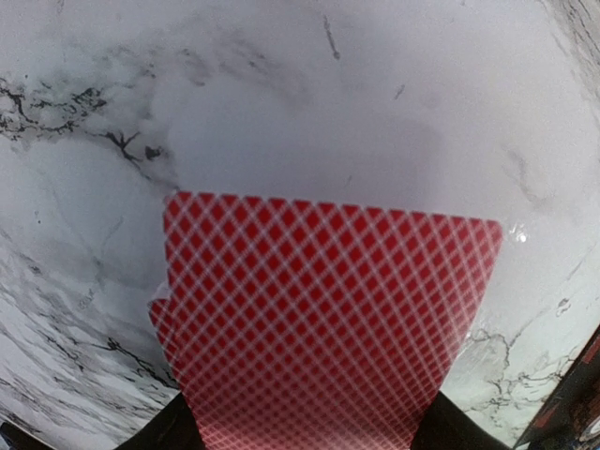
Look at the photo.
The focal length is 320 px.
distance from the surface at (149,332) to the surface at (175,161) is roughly 5.2 cm
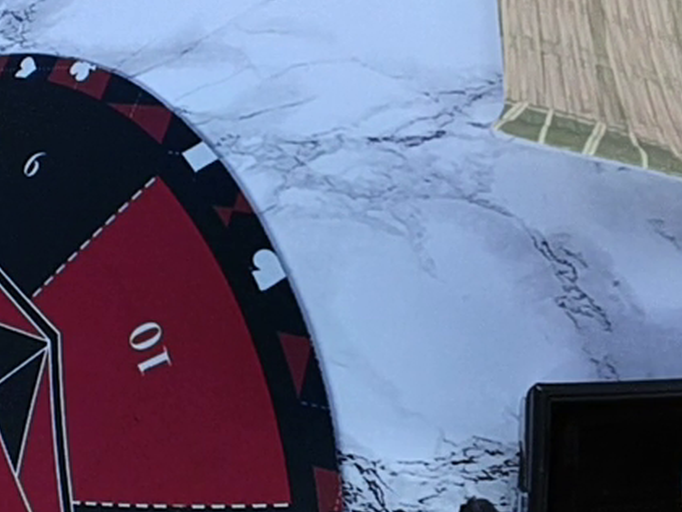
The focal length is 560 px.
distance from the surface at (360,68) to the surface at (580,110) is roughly 9.4 cm
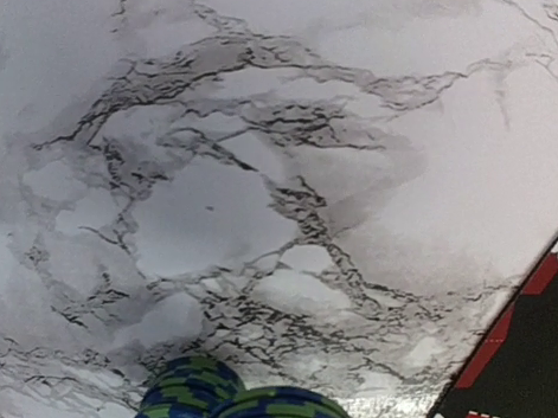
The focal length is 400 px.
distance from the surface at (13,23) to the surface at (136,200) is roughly 9.1 cm
